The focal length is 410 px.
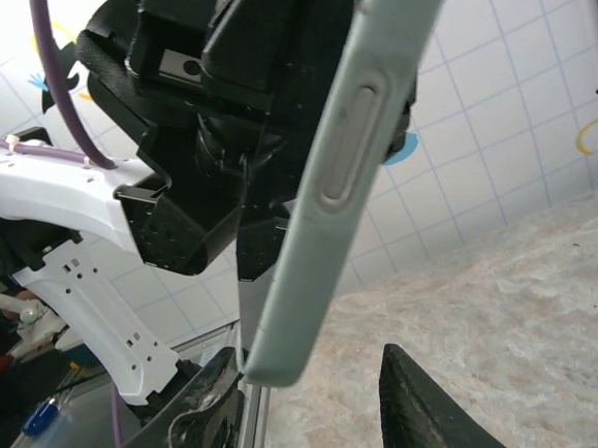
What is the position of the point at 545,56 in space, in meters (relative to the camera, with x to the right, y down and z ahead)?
(0.399, -0.271, 0.640)

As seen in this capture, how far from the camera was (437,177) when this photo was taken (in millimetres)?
718

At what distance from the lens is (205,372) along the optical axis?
0.258ft

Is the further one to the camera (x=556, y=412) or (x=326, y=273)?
(x=556, y=412)

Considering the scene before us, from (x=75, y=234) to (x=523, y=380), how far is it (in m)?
0.493

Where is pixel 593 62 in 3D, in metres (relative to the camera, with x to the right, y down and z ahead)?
(0.478, -0.262, 0.642)

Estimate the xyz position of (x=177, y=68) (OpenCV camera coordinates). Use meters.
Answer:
(-0.040, -0.051, 0.132)

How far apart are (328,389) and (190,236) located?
401 mm

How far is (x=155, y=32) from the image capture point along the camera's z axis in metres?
0.132

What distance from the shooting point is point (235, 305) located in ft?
2.694

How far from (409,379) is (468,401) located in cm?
43.0

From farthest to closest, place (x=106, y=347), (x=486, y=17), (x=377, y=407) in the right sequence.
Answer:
1. (x=486, y=17)
2. (x=377, y=407)
3. (x=106, y=347)

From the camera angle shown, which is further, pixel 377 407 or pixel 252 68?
pixel 377 407

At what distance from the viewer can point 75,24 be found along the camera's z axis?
2.064 feet

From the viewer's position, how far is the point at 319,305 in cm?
6.5

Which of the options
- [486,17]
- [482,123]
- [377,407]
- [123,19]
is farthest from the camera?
[482,123]

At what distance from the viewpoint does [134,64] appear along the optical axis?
0.420ft

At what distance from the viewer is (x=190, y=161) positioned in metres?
0.227

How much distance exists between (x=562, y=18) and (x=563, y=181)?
27.2cm

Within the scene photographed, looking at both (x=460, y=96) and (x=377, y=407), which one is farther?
(x=460, y=96)

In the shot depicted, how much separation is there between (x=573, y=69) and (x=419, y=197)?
31.9cm

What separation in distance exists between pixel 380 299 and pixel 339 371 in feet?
0.493

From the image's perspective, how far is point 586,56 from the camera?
638 mm
